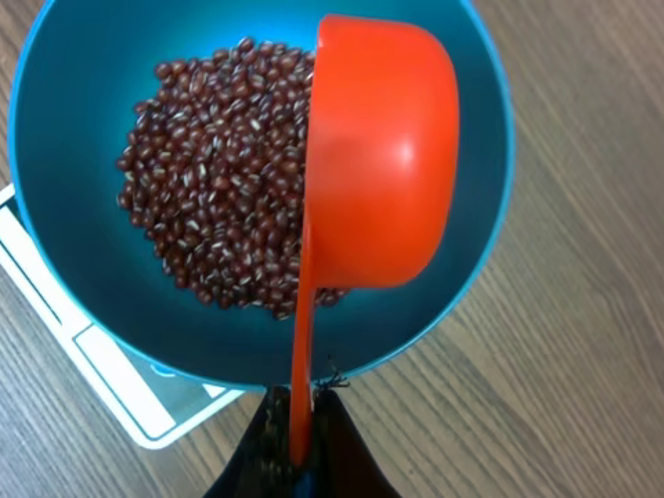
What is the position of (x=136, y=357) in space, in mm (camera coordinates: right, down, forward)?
(-98, 54, 220)

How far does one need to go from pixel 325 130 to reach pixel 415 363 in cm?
19.4

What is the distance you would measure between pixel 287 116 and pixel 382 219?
0.115 metres

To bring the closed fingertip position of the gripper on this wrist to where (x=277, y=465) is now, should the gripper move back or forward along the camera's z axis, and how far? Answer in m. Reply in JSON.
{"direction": "back", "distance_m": 0.033}

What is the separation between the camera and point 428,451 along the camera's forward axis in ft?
0.843

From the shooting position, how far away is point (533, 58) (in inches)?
10.67

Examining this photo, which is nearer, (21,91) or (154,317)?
(21,91)

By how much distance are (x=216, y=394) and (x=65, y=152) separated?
132mm

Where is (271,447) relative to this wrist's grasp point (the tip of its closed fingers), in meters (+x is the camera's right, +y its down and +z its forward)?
(-0.005, -0.005, -0.028)

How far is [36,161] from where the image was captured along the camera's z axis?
14.3cm

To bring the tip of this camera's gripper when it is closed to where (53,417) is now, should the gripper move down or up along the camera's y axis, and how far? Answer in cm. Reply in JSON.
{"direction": "down", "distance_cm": 5.5}

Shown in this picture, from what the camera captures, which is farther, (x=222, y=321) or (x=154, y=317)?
(x=222, y=321)

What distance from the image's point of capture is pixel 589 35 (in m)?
0.277

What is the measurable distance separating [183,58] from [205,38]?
1.3cm

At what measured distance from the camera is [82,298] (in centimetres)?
14.0

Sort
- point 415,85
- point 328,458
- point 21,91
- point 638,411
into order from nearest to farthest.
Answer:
point 328,458 → point 415,85 → point 21,91 → point 638,411

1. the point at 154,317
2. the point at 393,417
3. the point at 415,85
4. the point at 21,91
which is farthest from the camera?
the point at 393,417

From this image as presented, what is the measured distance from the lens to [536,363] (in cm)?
26.7

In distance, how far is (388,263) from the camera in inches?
3.90

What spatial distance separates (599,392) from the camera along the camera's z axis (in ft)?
0.892

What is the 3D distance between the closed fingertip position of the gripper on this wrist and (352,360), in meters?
0.061

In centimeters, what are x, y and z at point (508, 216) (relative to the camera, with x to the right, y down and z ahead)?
(10.3, -1.9, 26.6)

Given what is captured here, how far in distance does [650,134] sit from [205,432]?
0.316 metres

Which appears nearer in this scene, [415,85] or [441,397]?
[415,85]

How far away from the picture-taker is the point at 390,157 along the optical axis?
0.092 metres

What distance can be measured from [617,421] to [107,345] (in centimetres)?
29.3

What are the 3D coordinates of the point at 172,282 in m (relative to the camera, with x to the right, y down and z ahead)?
(-0.068, 0.014, 0.189)
